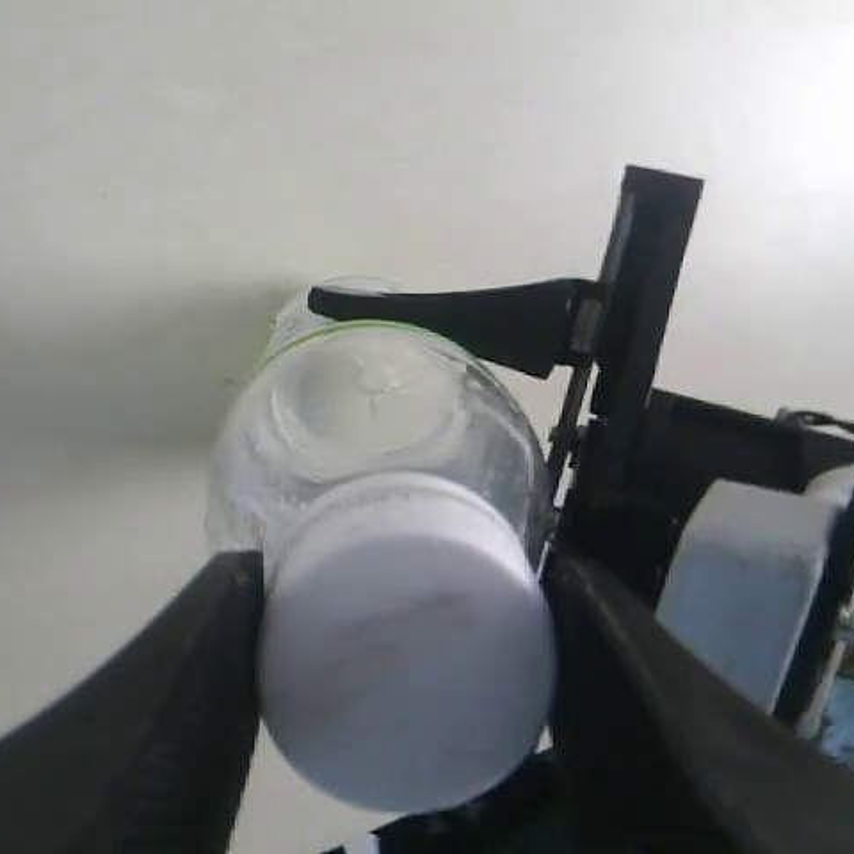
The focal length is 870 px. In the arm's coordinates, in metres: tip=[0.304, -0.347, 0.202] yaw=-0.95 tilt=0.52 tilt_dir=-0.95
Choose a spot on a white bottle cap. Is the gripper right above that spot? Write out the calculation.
White bottle cap: pixel (458, 662)
Going straight down, the gripper lands at: (96, 293)
Offset right in the picture ≈ -0.011 m, ignoring height (the point only appears right of the landing spot because of the viewpoint)
Offset up in the picture ≈ 0.015 m, ignoring height (the point only appears below the landing spot because of the viewpoint)
Picture right, in the arm's axes = (cos(yaw), sin(yaw)) = (cos(-0.95), sin(-0.95)) = (0.582, -0.813)
Picture up, in the arm's axes = (-sin(yaw), cos(yaw)) = (0.813, 0.582)
Move = offset right × picture right + offset up × picture up = -0.011 × (0.582, -0.813) + 0.015 × (0.813, 0.582) = (0.006, 0.018) m
Goal = tip + move = (0.304, -0.347) + (0.006, 0.018) = (0.310, -0.329) m
Distance to move = √(0.006² + 0.018²) = 0.019 m
Lined up (within 0.02 m)? 0.019 < 0.02, so yes
